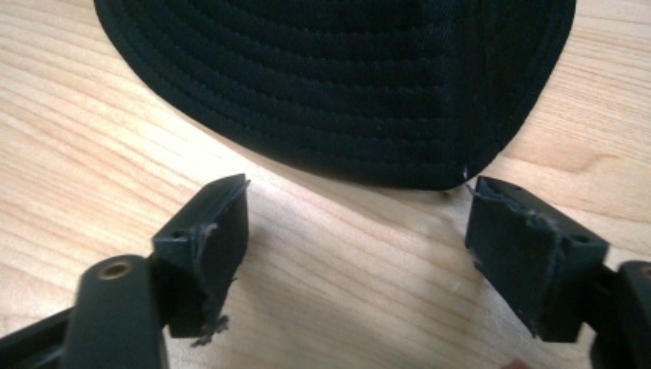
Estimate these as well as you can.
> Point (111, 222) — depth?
About 11.0 cm
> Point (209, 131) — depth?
About 12.7 cm
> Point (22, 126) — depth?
About 12.9 cm
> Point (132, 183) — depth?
About 11.7 cm
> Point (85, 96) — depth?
About 13.6 cm
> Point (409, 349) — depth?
About 9.1 cm
